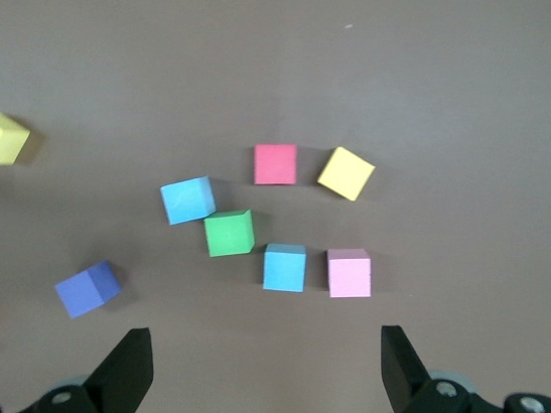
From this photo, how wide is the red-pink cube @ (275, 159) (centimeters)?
6.0 cm
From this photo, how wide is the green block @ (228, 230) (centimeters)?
7.1 cm
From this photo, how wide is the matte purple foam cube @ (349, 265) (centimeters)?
6.3 cm
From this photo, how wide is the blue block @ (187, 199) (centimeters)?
7.6 cm
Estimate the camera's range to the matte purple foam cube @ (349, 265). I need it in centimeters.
59.5 cm
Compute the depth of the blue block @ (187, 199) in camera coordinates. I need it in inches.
23.3 in
